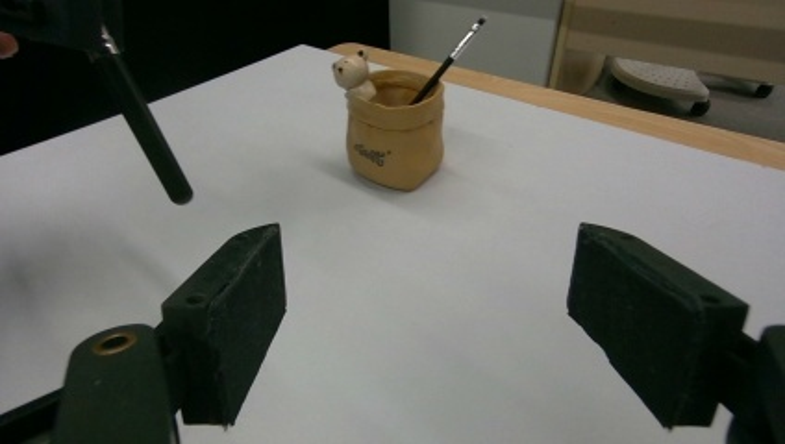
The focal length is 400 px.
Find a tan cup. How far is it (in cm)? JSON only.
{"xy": [393, 134], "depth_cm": 30.4}
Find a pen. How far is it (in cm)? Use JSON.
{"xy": [454, 56], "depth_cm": 30.6}
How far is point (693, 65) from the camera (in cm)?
119.6
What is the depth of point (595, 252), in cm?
8.9
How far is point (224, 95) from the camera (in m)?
0.52
